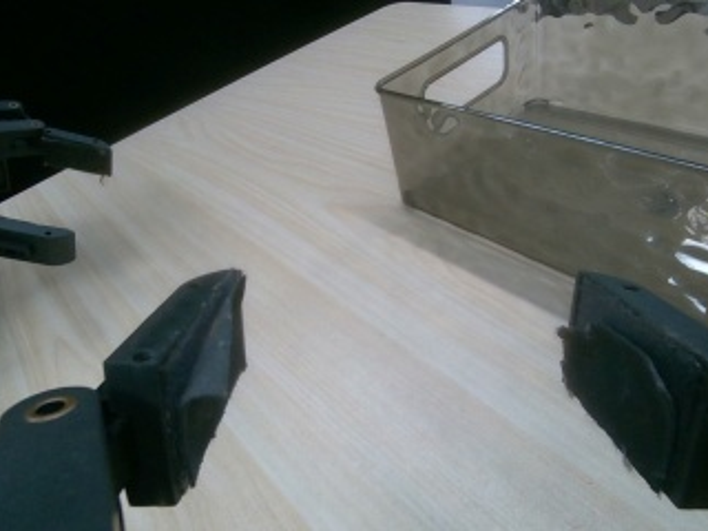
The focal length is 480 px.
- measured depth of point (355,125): 40 centimetres
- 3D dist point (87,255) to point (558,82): 36 centimetres
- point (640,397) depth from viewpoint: 8 centimetres
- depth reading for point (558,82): 34 centimetres
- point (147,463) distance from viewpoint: 7 centimetres
